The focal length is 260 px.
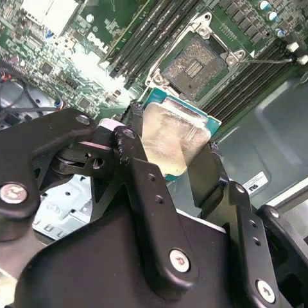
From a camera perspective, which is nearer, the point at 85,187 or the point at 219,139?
the point at 85,187

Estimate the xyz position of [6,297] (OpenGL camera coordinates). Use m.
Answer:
(-0.033, -0.032, -0.057)

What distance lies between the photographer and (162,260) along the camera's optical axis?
0.06 m

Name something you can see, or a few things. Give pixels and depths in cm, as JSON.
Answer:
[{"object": "thin metal lever", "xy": [263, 61], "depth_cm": 28.3}]

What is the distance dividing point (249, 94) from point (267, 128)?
51 mm

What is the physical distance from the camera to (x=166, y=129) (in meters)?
0.14

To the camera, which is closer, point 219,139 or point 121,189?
point 121,189

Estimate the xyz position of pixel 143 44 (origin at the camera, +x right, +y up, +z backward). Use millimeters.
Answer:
(-12, 120, -278)

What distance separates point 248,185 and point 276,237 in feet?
0.51

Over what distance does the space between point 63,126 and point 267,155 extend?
219 mm

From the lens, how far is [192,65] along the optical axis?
28.8cm

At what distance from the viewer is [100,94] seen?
314 millimetres

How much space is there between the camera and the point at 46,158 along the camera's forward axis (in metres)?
0.08

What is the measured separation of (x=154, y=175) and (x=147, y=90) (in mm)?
237

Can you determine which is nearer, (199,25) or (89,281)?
(89,281)

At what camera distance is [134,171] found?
8.5 cm

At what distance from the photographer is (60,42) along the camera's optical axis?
0.28 m

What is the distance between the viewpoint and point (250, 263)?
0.241 ft
